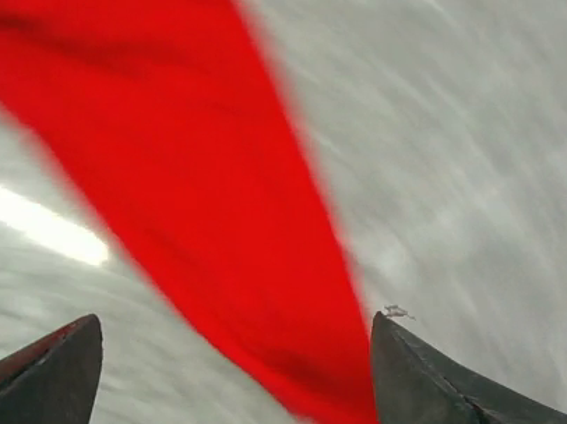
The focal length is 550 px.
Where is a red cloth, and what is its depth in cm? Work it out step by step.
Location: (104, 35)
Edges: (86, 198), (242, 19)
Apparent size = √((242 - 86)² + (198 - 19)²) = 237 px
Physical size ≈ 14.2 cm
Distance from the camera = focal length × physical size / apparent size = 550 × 14.2 / 237 = 33.0 cm
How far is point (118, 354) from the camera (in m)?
0.297
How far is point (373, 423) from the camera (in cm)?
29.9
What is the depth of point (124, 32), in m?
0.318
